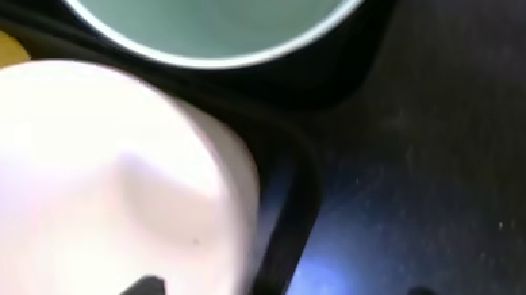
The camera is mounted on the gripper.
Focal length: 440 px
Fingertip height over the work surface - 6.4cm.
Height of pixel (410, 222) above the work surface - 0.0cm.
